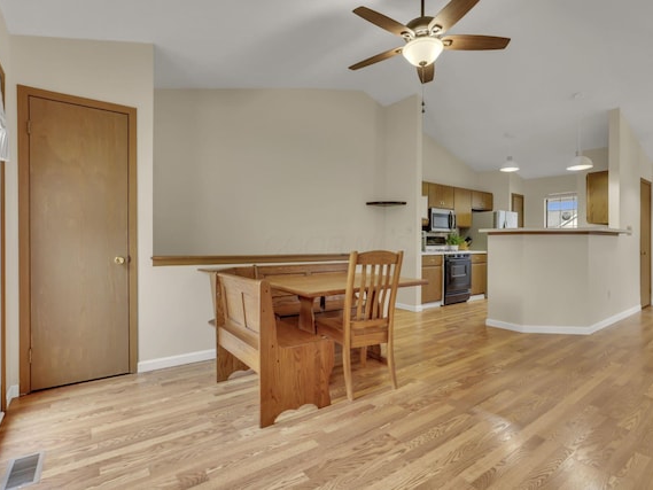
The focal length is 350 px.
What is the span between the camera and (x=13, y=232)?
2333 mm

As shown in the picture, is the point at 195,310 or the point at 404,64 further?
the point at 404,64

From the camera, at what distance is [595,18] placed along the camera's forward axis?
2976 millimetres

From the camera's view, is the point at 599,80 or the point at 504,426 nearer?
the point at 504,426

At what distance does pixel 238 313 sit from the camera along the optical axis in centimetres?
235

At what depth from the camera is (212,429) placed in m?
1.95

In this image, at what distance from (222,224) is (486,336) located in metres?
3.37

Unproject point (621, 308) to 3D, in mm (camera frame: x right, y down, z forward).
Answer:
(3936, 842, 4561)

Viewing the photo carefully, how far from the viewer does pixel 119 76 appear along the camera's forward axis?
2730mm

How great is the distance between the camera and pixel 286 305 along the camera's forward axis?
3038 millimetres

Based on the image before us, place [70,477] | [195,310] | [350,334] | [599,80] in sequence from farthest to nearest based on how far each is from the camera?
[599,80]
[195,310]
[350,334]
[70,477]

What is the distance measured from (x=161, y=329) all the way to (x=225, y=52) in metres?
2.64

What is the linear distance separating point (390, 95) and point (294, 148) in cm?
164

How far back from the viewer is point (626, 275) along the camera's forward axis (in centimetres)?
468

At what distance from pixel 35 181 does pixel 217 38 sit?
1.86 meters

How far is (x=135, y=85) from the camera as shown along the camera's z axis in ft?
9.14

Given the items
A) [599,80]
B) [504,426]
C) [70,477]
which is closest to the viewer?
[70,477]

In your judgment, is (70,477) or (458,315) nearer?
(70,477)

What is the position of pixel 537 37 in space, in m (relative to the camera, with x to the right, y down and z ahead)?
(2.06, -2.02, 3.36)

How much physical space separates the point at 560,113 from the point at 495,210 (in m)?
2.51

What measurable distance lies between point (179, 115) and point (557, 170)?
6.72m

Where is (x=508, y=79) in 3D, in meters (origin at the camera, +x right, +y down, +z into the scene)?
(2.19, -1.98, 4.14)

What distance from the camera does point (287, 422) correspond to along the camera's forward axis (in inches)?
78.7
